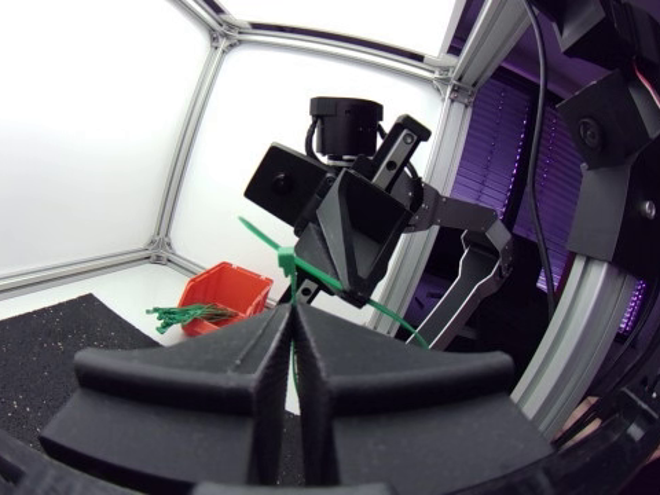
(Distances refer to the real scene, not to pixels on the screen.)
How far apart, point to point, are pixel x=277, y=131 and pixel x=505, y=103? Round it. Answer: ~232 centimeters
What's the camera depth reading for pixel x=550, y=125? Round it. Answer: ~203 centimeters
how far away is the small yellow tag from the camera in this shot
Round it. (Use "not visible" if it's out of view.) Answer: not visible
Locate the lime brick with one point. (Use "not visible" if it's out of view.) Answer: not visible
